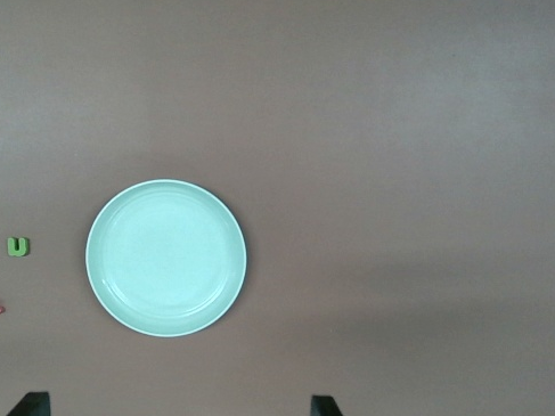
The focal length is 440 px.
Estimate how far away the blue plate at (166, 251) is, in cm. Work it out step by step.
True size ≈ 19.8 cm
Edges: (86, 258), (245, 258)
Size in the image = 245 − 86 = 159 px
Depth = focal length × true size / size in the image = 440 × 19.8 / 159 = 54.8 cm
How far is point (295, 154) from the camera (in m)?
0.551
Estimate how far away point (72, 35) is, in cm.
52.8
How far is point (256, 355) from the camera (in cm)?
59.4
